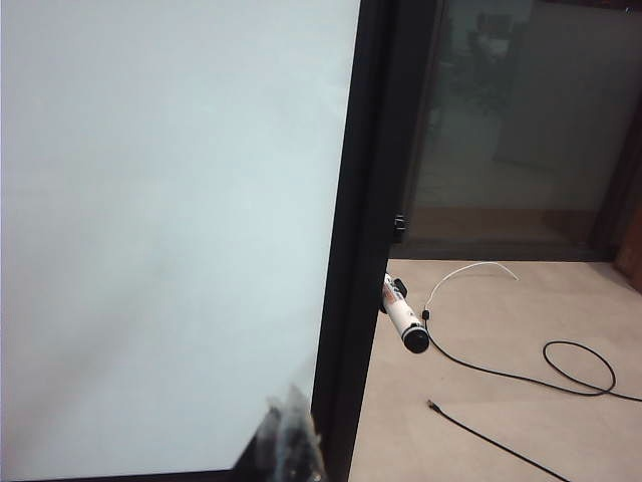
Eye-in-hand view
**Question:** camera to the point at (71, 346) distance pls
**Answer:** By my estimate, the point at (71, 346) is 30.1 cm from the camera.

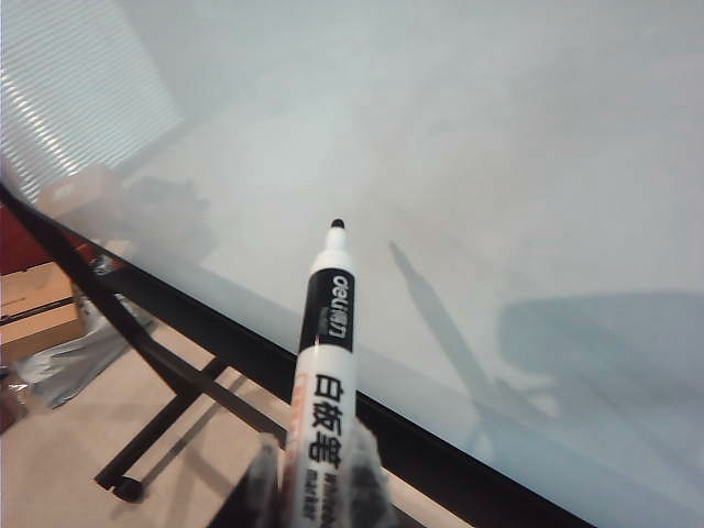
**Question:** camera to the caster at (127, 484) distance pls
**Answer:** By my estimate, the caster at (127, 484) is 122.6 cm from the camera.

